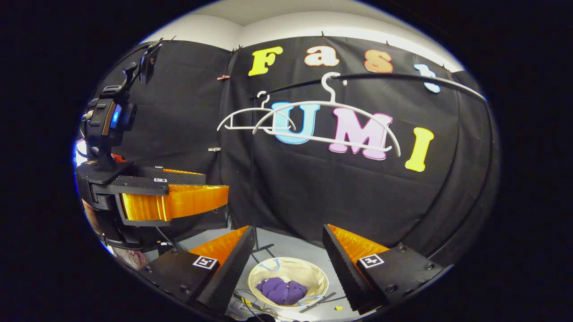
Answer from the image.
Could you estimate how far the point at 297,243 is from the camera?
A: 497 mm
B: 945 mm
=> B: 945 mm
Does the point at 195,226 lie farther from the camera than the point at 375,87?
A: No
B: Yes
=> B: Yes
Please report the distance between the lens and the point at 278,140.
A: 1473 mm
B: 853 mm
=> B: 853 mm
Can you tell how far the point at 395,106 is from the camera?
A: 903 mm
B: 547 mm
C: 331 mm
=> B: 547 mm
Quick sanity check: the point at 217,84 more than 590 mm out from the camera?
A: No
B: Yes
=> B: Yes
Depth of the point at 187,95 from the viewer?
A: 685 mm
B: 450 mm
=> A: 685 mm
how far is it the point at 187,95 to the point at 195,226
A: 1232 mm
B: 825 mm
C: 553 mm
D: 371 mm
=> A: 1232 mm
